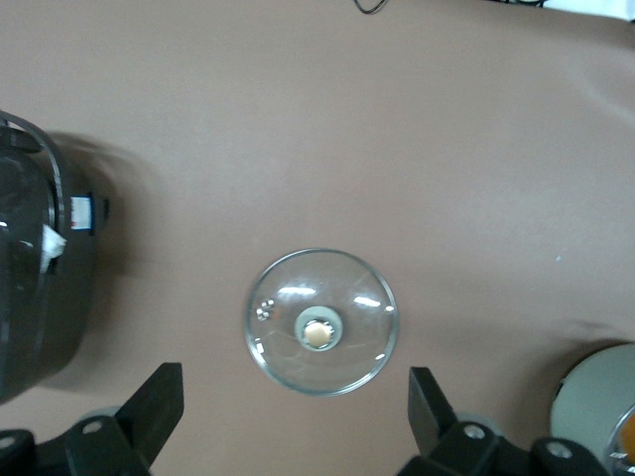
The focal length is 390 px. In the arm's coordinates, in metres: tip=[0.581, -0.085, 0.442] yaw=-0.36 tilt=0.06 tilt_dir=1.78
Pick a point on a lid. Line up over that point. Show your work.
Lid: pixel (320, 329)
Where the gripper would land: (323, 270)
Offset right in the image ≈ -0.003 m
Offset up in the image ≈ -0.080 m
Image right, in the arm's axes = (cos(yaw), sin(yaw)) = (cos(-0.36), sin(-0.36)) = (0.936, -0.352)
Image up, in the arm's axes = (-sin(yaw), cos(yaw)) = (0.352, 0.936)
Move = offset right × image right + offset up × image up = -0.003 × (0.936, -0.352) + (-0.080) × (0.352, 0.936) = (-0.031, -0.074) m
Goal = tip + move = (0.581, -0.085) + (-0.031, -0.074) = (0.550, -0.159) m
Distance to move = √((-0.031)² + (-0.074)²) = 0.080 m
Already lined up (within 0.02 m)? 0.080 ≥ 0.02, so no
